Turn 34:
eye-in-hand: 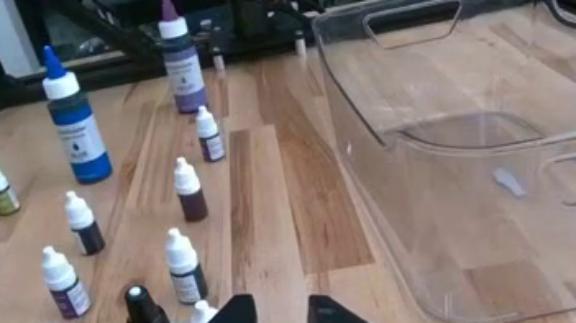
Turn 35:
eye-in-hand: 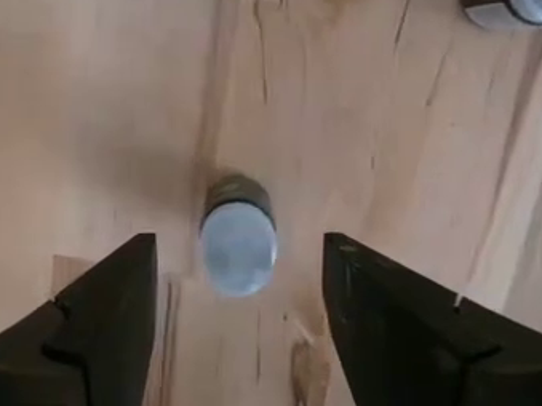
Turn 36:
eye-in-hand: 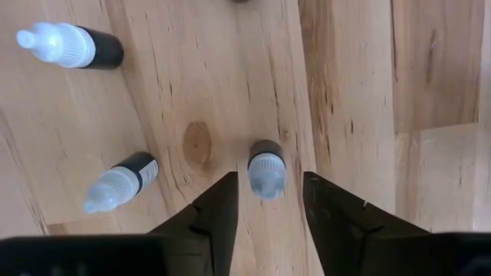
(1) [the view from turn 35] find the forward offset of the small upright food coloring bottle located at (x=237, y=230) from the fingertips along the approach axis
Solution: 0.7 cm
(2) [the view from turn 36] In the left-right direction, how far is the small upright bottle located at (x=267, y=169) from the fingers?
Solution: 0.3 cm left
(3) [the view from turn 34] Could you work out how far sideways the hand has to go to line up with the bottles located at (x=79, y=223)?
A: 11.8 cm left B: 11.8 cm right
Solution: A
